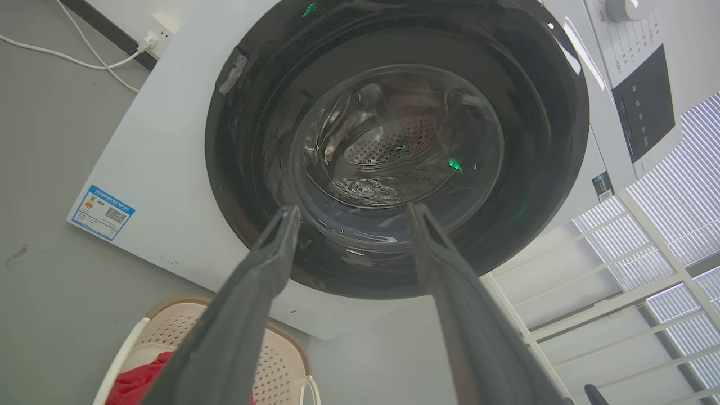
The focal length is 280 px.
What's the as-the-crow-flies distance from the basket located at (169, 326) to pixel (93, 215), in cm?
22.6

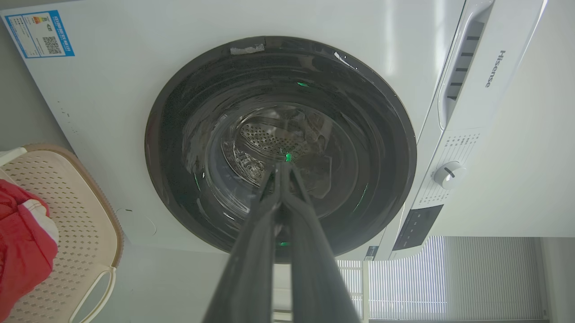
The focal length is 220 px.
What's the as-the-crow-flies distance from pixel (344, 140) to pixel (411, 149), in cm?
11.2

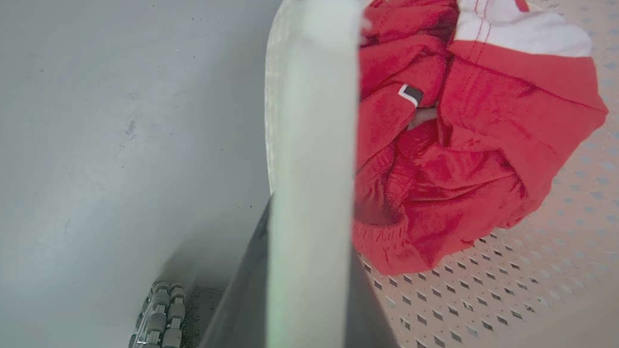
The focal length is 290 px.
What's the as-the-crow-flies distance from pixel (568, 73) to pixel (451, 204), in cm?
11.1

